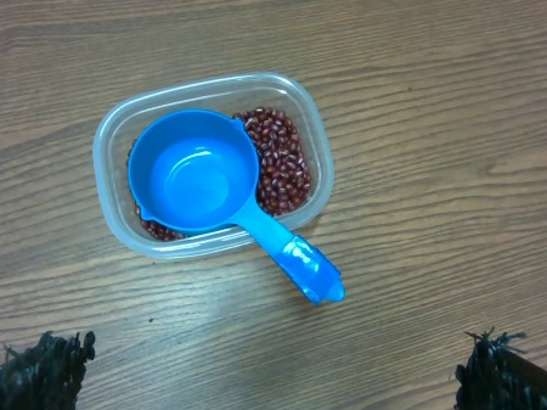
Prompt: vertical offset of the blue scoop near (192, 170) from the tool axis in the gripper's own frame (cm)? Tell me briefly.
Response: You'd move 2.4 centimetres down.

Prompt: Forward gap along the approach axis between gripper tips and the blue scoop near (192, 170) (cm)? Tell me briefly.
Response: 22.2 centimetres forward.

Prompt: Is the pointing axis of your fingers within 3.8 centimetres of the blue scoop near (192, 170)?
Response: No.

